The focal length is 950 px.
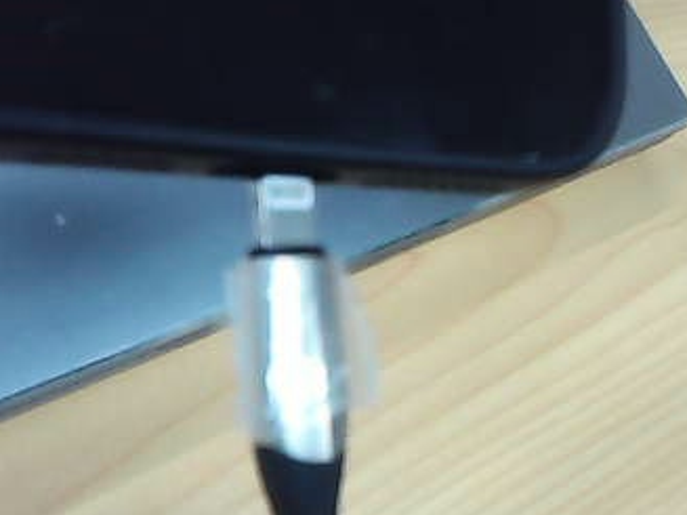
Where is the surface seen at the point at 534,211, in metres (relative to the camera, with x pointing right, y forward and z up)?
(0.050, 0.247, 0.012)

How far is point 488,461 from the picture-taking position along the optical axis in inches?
8.13

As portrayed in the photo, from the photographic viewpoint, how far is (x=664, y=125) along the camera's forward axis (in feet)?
0.84

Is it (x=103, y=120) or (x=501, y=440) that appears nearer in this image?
(x=103, y=120)

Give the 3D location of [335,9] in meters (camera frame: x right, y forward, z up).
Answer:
(-0.001, 0.073, 0.018)

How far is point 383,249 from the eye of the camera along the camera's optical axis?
0.20 metres

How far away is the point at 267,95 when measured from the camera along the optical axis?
0.07 metres

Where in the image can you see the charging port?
(280, 171)

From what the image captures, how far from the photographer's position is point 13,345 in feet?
0.50

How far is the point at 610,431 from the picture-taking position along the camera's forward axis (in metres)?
0.23

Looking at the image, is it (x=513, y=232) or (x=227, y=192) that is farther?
(x=513, y=232)

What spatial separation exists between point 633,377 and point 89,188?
141 millimetres

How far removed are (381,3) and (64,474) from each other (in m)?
0.12

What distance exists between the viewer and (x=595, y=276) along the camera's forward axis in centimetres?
24.7

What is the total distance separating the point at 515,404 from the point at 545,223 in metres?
0.05

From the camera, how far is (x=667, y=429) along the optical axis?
0.23 metres

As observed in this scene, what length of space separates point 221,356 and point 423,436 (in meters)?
0.05

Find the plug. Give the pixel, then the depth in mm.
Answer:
[290, 341], 74 mm

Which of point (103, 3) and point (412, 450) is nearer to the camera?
point (103, 3)
